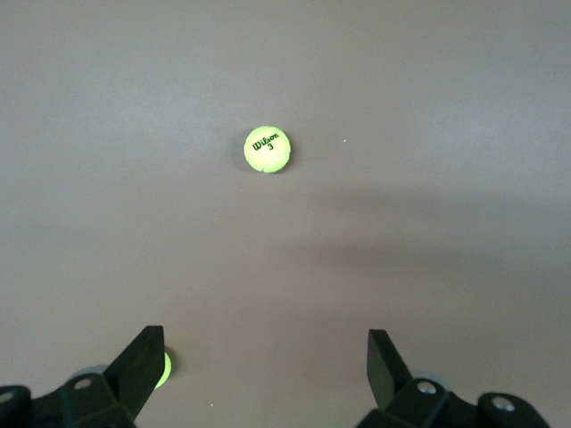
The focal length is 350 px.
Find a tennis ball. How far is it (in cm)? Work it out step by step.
Position in the image: (266, 147)
Edges: (261, 171), (273, 126)
Apparent span = sqrt((273 - 261)^2 + (171 - 126)^2) = 47 px
True span ≈ 6.7 cm
Depth = focal length * true span / apparent span = 350 * 6.7 / 47 = 49.9 cm
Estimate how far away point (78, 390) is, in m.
0.102
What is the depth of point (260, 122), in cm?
54.4
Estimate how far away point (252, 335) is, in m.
0.607
